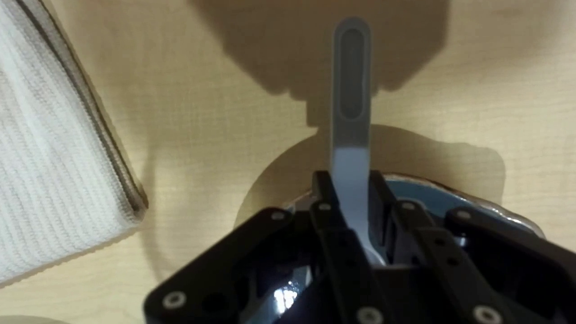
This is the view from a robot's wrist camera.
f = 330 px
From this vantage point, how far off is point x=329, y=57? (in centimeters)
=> 21.5 centimeters
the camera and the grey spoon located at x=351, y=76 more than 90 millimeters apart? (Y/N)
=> Y
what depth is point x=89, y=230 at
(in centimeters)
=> 21.0 centimeters
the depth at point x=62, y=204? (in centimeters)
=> 20.8 centimeters
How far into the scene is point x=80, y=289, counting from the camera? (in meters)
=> 0.234 meters
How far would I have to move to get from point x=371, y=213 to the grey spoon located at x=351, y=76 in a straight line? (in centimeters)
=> 6.6 centimeters
